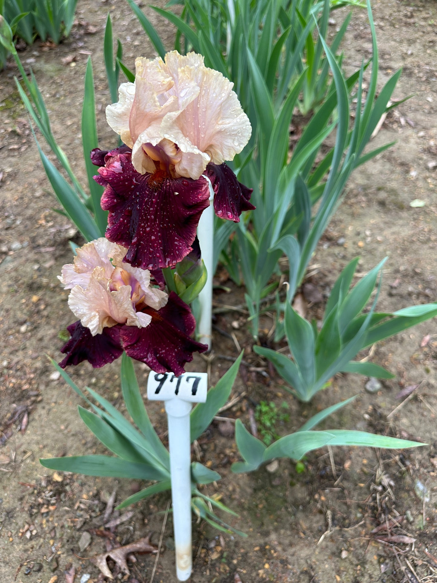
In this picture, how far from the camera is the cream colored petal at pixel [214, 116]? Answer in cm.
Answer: 33.7
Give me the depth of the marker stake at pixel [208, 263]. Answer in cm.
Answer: 58.6
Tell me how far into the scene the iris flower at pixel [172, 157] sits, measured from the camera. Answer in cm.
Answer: 34.3
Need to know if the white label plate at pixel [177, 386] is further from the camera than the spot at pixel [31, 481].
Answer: no
